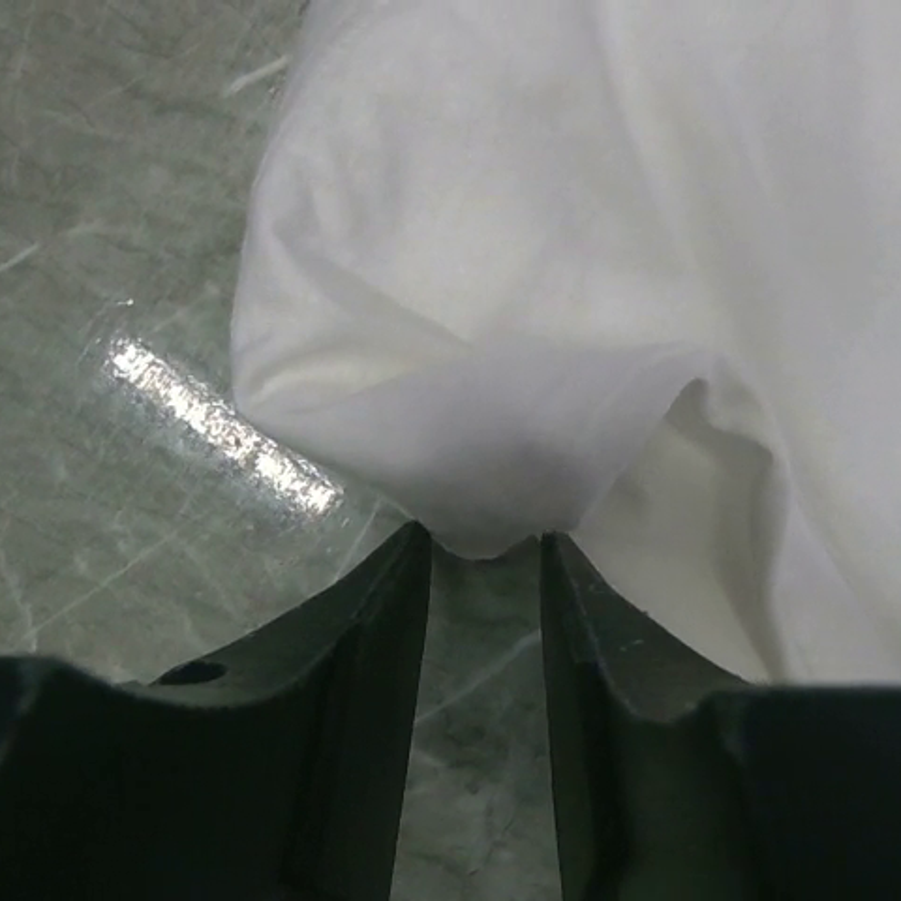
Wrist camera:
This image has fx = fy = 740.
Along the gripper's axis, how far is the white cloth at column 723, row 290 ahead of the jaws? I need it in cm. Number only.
4.7
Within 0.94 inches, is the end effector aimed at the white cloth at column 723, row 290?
No
